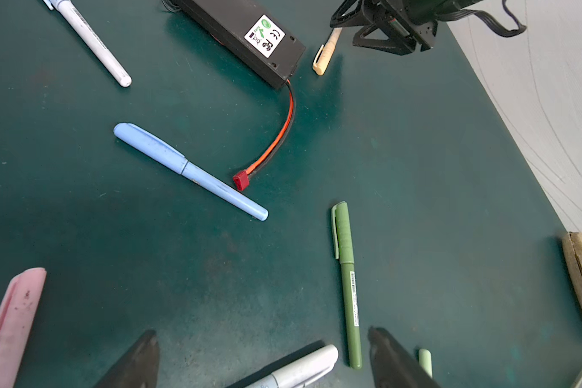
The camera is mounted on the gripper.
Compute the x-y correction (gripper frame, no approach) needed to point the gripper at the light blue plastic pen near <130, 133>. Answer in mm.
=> Move the gripper 100 mm to the left and 21 mm up.
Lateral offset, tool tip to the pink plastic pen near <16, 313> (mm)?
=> Around 134 mm to the left.
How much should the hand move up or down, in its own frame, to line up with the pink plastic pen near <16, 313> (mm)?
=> For the arm to point straight at the pink plastic pen near <16, 313>, its up/down shift in the gripper's own frame is 42 mm down.
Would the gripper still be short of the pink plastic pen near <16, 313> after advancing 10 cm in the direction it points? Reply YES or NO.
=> NO.
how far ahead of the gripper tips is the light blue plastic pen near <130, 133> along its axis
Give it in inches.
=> Close to 6.1 in.
